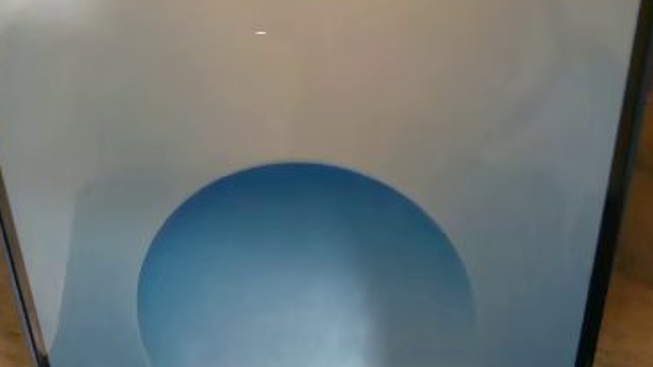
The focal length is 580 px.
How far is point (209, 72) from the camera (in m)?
0.062
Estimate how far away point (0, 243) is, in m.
0.079
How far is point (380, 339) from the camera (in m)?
0.075
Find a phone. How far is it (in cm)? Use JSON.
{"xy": [305, 134], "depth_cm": 6.4}
